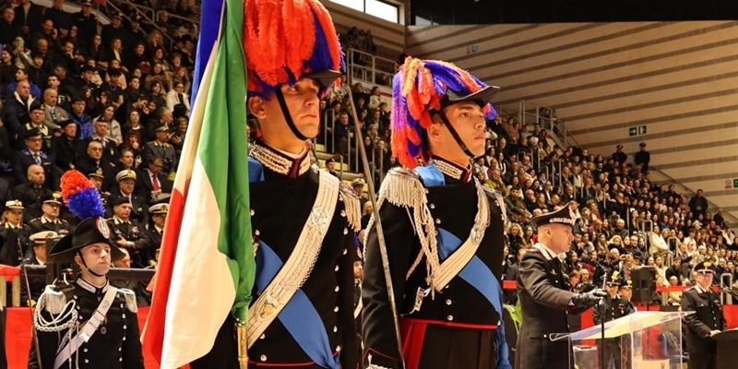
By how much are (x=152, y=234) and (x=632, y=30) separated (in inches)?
688

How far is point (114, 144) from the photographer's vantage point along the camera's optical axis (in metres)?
10.1

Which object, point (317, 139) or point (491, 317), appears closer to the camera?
point (491, 317)

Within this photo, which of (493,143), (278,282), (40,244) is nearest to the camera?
(278,282)

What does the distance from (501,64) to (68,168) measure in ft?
57.0

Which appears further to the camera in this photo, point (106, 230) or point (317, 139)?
point (317, 139)

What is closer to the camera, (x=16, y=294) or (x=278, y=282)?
(x=278, y=282)

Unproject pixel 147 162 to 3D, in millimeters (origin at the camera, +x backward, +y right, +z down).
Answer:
(-10180, -2401, -235)

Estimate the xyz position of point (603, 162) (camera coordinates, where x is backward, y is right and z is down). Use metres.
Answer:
(-22.97, 5.73, -0.53)

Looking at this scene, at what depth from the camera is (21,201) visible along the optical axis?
8.62 m

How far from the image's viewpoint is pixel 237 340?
2385 millimetres

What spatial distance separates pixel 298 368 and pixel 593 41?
22697mm

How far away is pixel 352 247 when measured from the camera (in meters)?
2.75

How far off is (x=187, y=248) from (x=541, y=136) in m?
19.6

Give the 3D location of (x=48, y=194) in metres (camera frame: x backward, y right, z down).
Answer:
(-8.77, -2.99, 0.09)

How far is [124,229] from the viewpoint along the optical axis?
28.3 feet

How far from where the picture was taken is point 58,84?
10375 mm

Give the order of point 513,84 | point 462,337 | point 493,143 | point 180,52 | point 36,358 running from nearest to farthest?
point 462,337 → point 36,358 → point 180,52 → point 493,143 → point 513,84

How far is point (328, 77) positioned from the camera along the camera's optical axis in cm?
263

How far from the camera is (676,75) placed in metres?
23.0

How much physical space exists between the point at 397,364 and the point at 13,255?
5.56 metres

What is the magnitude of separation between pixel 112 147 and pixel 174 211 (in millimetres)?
7921

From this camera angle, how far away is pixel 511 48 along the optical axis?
25016mm
